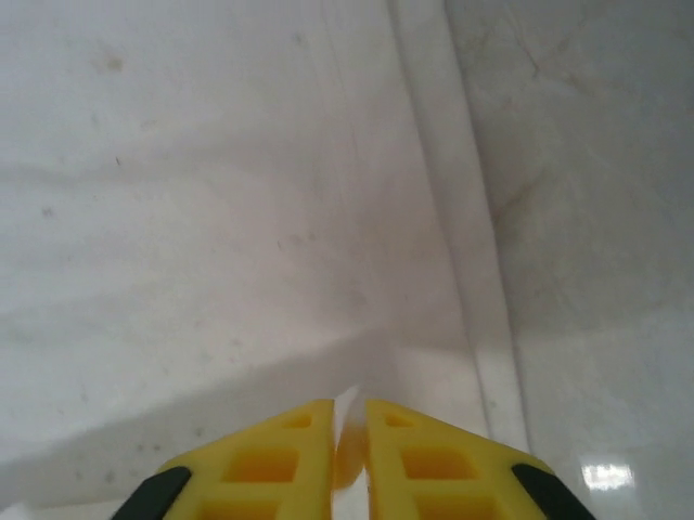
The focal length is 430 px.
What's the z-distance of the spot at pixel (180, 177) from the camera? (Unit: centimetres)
11.9 centimetres.

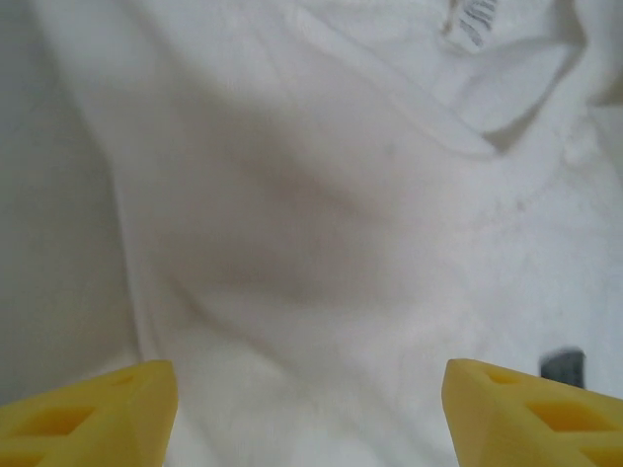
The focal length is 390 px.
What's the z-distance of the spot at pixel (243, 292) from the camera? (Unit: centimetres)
11.8 centimetres.

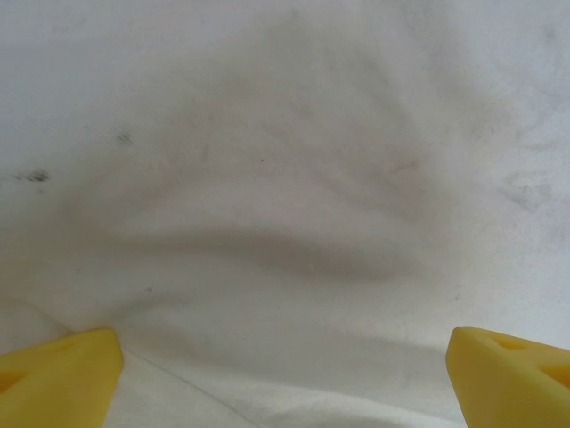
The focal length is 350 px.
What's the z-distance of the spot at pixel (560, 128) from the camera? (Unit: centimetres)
12.4 centimetres.

